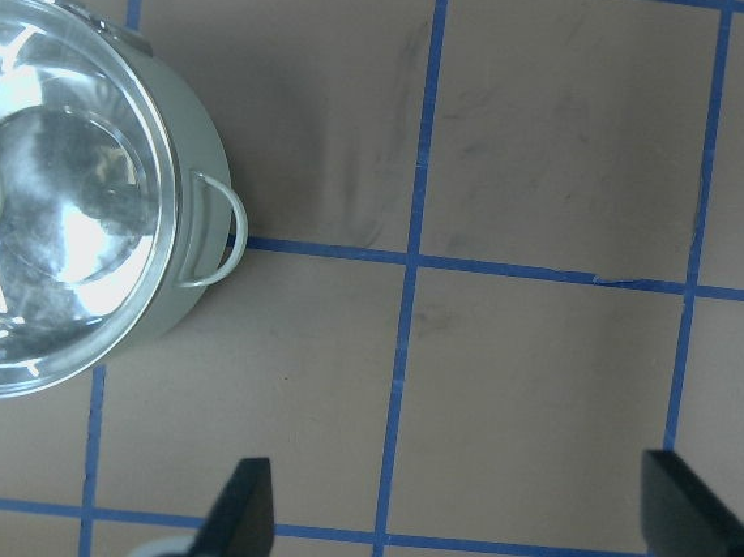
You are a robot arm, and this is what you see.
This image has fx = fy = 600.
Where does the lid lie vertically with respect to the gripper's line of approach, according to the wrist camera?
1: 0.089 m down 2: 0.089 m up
2
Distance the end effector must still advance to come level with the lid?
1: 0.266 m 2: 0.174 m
1
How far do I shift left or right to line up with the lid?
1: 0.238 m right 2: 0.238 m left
2
